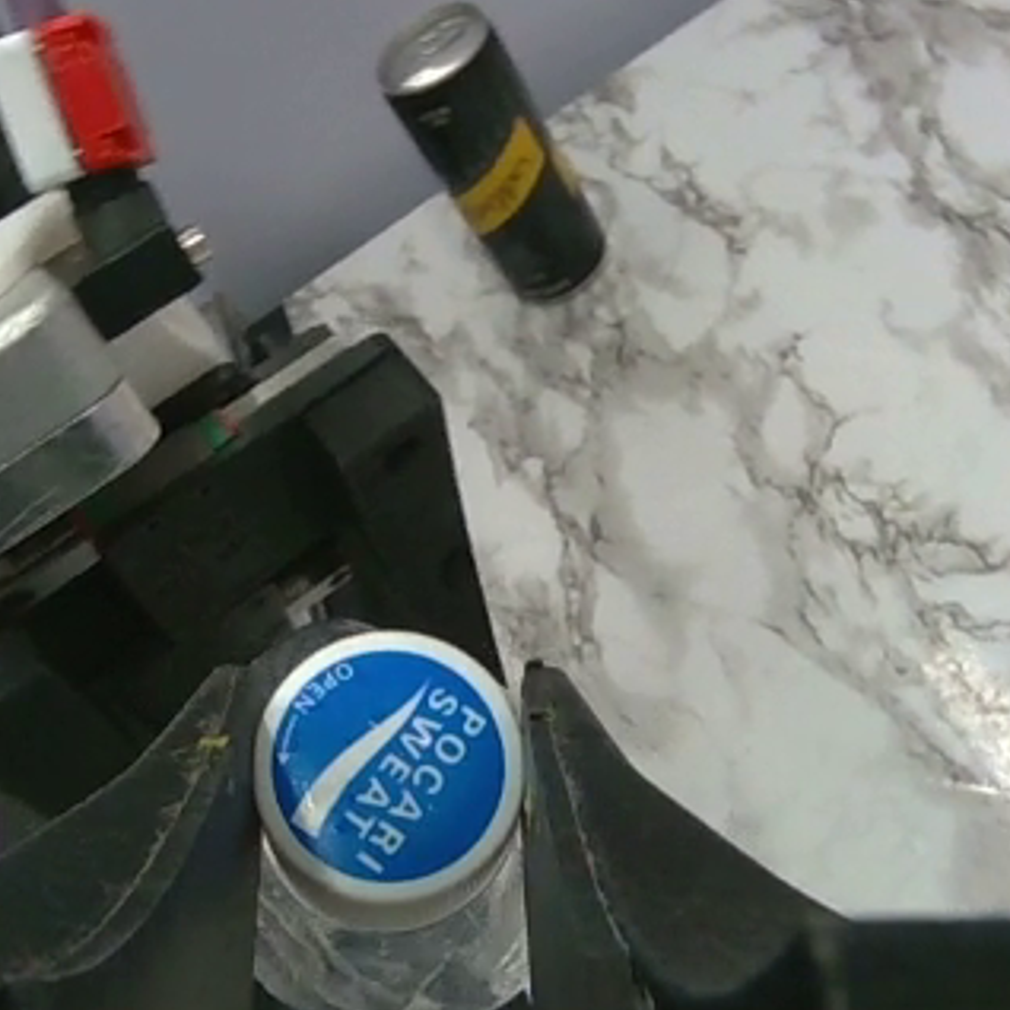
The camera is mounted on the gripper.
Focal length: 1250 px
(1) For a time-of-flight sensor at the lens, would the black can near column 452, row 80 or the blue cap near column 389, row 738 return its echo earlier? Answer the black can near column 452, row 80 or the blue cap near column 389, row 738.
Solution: the blue cap
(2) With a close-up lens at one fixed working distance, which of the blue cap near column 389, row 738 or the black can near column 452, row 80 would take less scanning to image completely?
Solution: the blue cap
